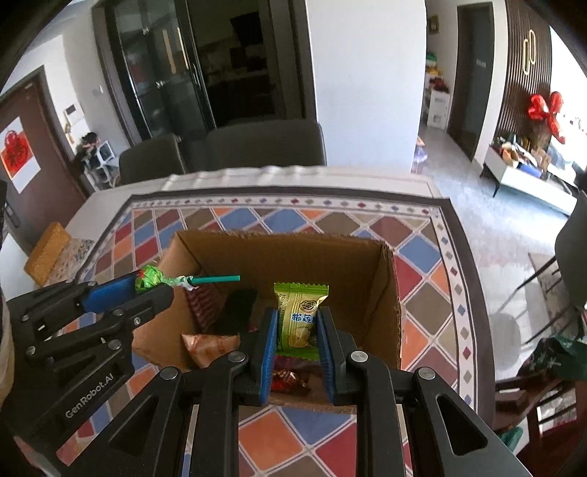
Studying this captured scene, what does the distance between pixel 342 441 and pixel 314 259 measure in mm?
230

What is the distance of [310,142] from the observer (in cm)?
56.2

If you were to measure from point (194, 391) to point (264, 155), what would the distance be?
62.8cm

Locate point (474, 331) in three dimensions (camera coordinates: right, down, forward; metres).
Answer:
(0.280, 0.123, 0.259)

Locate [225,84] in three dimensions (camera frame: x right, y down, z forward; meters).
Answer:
(-1.029, -2.423, 2.472)

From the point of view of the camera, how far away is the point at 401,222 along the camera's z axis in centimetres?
41.6

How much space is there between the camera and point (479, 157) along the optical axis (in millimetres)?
1707

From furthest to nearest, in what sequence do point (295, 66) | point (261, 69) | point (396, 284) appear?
point (261, 69) → point (295, 66) → point (396, 284)

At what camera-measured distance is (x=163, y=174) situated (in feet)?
2.456

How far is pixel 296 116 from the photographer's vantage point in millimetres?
1284

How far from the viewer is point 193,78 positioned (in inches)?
40.55

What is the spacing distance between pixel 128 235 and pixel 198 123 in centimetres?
126.8

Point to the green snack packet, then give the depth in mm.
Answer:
(300,316), 116 mm

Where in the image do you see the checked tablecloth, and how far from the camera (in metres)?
(235, 217), 0.475 metres

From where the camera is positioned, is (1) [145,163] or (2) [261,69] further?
(2) [261,69]

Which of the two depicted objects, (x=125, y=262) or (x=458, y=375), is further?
(x=125, y=262)

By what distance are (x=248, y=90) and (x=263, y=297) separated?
328.7 centimetres

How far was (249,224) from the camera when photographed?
45.4cm

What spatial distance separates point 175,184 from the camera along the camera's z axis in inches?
24.24
